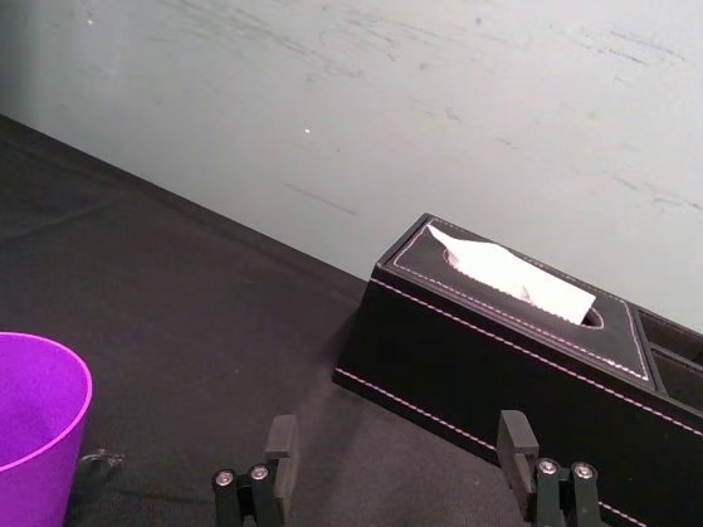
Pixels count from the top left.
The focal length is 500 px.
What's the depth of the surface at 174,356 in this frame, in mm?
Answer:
~320 mm
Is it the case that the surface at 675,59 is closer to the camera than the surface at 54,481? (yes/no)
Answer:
No
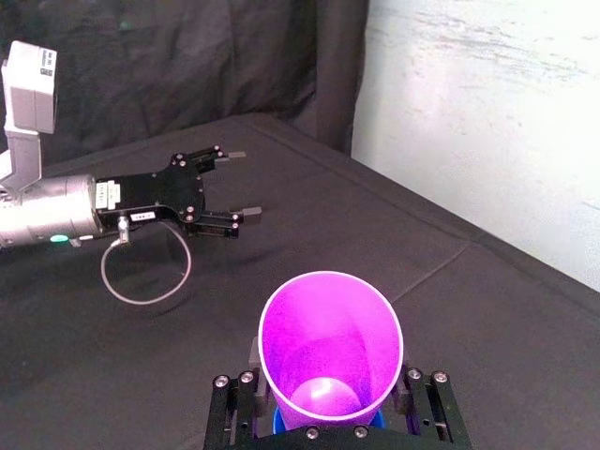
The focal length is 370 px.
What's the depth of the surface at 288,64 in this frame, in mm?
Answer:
~818 mm
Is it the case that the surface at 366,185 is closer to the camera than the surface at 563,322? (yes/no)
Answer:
No
